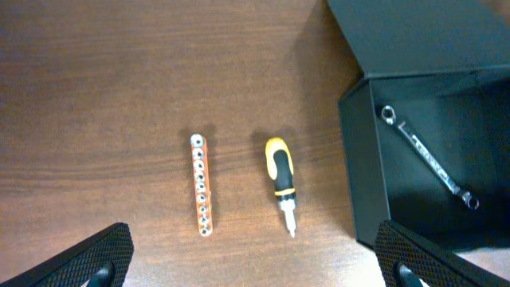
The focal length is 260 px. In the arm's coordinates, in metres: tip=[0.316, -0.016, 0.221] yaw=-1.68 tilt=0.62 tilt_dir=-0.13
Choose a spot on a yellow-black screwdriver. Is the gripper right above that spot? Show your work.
Yellow-black screwdriver: pixel (280, 179)
Where the gripper would land: (251, 202)
Error right in the image ~ 0.033 m
Error up in the image ~ 0.028 m
Image right, in the arm's axes = (cos(yaw), sin(yaw)) = (cos(-1.68), sin(-1.68)) = (-0.109, -0.994)
Image up, in the arm's axes = (-sin(yaw), cos(yaw)) = (0.994, -0.109)
Move = error right * image right + error up * image up = 0.033 * (-0.109, -0.994) + 0.028 * (0.994, -0.109) = (0.024, -0.036) m
Target = tip + move = (0.316, -0.016) + (0.024, -0.036) = (0.340, -0.052) m
Distance to move = sqrt(0.024**2 + (-0.036)**2) = 0.043 m
Lined up (within 0.02 m)? 0.043 >= 0.02, so no
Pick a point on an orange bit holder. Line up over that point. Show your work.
Orange bit holder: pixel (202, 185)
Where the gripper would land: (251, 202)
Error right in the image ~ -0.060 m
Error up in the image ~ 0.021 m
Image right, in the arm's axes = (cos(yaw), sin(yaw)) = (cos(-1.68), sin(-1.68)) = (-0.109, -0.994)
Image up, in the arm's axes = (-sin(yaw), cos(yaw)) = (0.994, -0.109)
Move = error right * image right + error up * image up = -0.060 * (-0.109, -0.994) + 0.021 * (0.994, -0.109) = (0.027, 0.057) m
Target = tip + move = (0.316, -0.016) + (0.027, 0.057) = (0.343, 0.041) m
Distance to move = sqrt(0.027**2 + 0.057**2) = 0.063 m
Lined up to begin with (within 0.02 m)? 0.063 >= 0.02, so no
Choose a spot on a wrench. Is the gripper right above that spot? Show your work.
Wrench: pixel (427, 159)
Where the gripper would land: (251, 202)
Error right in the image ~ 0.224 m
Error up in the image ~ 0.056 m
Image right, in the arm's axes = (cos(yaw), sin(yaw)) = (cos(-1.68), sin(-1.68)) = (-0.109, -0.994)
Image up, in the arm's axes = (-sin(yaw), cos(yaw)) = (0.994, -0.109)
Move = error right * image right + error up * image up = 0.224 * (-0.109, -0.994) + 0.056 * (0.994, -0.109) = (0.031, -0.229) m
Target = tip + move = (0.316, -0.016) + (0.031, -0.229) = (0.347, -0.245) m
Distance to move = sqrt(0.031**2 + (-0.229)**2) = 0.231 m
Lined up (within 0.02 m)? 0.231 >= 0.02, so no
